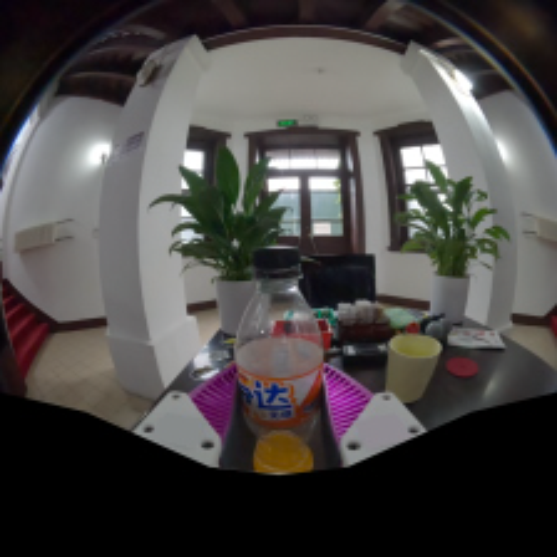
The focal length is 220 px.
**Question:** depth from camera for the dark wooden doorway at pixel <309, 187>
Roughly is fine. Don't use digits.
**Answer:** twelve feet

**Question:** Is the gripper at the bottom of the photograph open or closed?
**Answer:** Open, around the bottle

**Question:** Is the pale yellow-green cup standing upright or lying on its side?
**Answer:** Standing upright

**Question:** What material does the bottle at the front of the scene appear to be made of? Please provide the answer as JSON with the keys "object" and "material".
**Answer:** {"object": "bottle", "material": "clear plastic"}

